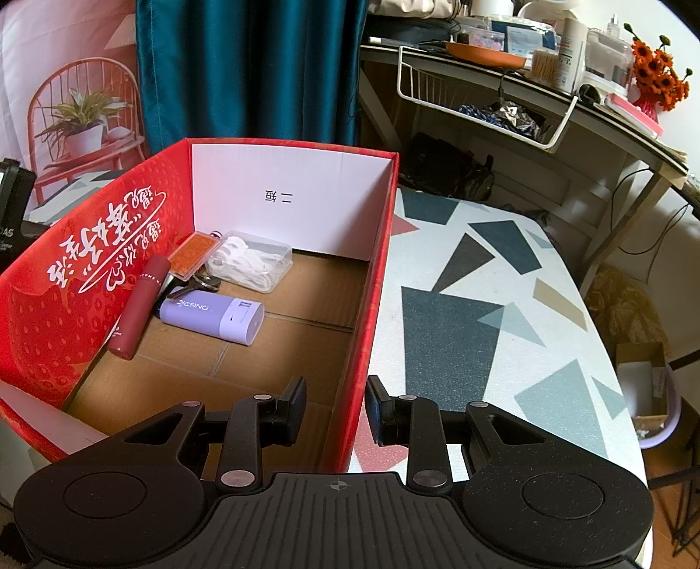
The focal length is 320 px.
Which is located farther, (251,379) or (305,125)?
(305,125)

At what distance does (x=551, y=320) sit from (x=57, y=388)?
484mm

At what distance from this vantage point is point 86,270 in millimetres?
199

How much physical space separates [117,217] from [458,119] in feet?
3.69

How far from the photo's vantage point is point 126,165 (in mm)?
900

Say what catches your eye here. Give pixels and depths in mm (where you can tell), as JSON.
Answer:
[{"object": "box", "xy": [381, 272]}, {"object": "purple power bank", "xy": [212, 313], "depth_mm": 252}, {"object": "white wire basket", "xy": [481, 110]}, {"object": "orange tag", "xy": [190, 256], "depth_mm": 294}, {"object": "dark red tube", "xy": [140, 307], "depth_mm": 250}]

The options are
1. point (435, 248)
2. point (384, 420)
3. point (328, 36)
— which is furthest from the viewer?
point (328, 36)

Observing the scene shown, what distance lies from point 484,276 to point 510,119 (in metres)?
0.38

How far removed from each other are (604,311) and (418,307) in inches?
31.58

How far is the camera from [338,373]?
9.75 inches

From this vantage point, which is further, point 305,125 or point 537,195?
point 537,195

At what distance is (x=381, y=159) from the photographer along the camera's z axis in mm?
277

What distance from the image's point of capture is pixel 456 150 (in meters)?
0.87

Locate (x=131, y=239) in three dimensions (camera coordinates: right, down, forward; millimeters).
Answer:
(-179, -59, 248)

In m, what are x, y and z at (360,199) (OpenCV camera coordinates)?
(0.025, -0.101, 0.302)

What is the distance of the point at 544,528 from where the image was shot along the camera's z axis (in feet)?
0.12

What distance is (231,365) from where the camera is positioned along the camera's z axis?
0.801 feet

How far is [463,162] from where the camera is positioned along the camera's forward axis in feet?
2.83
